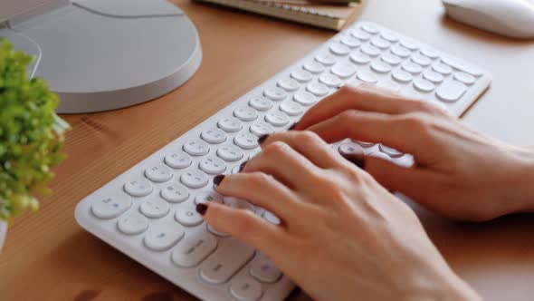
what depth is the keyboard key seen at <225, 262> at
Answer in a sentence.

The photo places the keyboard key seen at <225, 262> at a depth of 449 mm.

